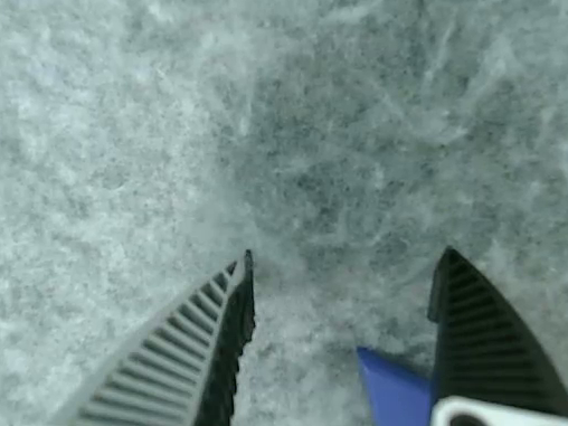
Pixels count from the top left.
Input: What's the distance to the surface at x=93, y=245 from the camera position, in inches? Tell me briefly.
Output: 5.2 in from the camera.
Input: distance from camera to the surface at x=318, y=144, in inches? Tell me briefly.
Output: Around 4.8 in.
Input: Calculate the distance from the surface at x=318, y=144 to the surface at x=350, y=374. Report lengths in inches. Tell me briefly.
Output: Estimated: 2.5 in.
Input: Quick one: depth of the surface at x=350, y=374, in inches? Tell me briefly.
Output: That's 5.4 in.
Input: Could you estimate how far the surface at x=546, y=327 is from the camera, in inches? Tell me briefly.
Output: Roughly 5.3 in.
